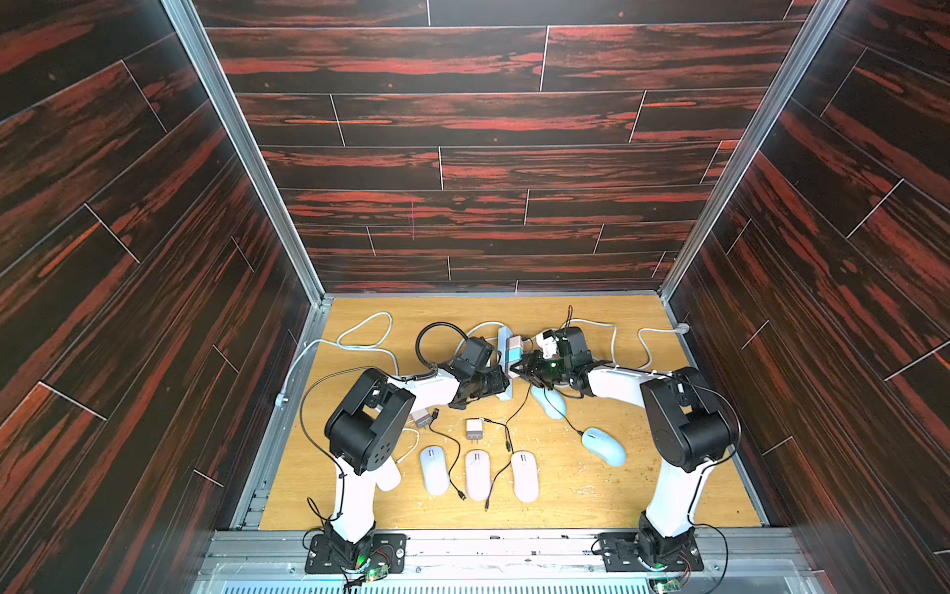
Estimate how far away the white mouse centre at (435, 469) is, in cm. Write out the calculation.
Edges: (435, 444), (435, 494)
True size ≈ 11.1 cm
Apparent size = 494 - 444 = 50 px
Focal length ≈ 360 px
Distance = focal length · true size / apparent size = 360 · 11.1 / 50 = 79.9 cm
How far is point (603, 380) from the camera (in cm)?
69.1
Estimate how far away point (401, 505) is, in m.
0.828
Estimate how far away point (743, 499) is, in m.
0.828
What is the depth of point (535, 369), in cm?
87.0
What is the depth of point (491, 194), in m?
0.962
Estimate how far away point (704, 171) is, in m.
0.934
